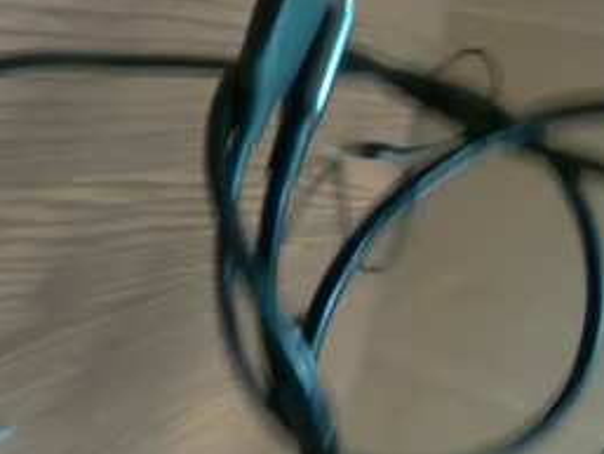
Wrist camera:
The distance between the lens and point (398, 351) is 0.855 m.
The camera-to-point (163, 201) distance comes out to 0.430 m.
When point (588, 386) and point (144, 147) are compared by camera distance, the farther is point (588, 386).
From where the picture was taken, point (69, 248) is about 0.366 m away.
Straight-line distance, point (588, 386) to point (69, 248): 0.589 m.
